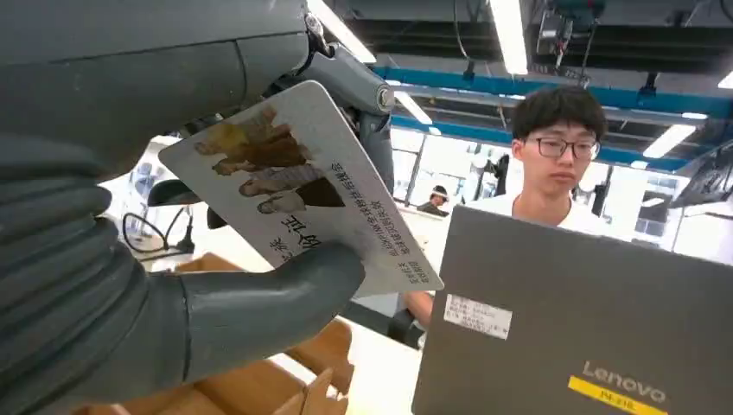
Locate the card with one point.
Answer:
[302,194]

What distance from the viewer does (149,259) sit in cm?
68.6
